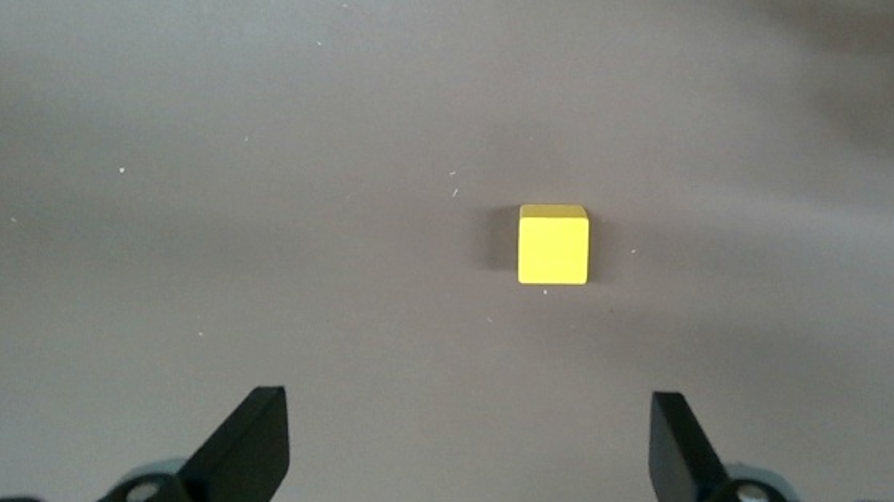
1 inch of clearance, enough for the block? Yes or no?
no
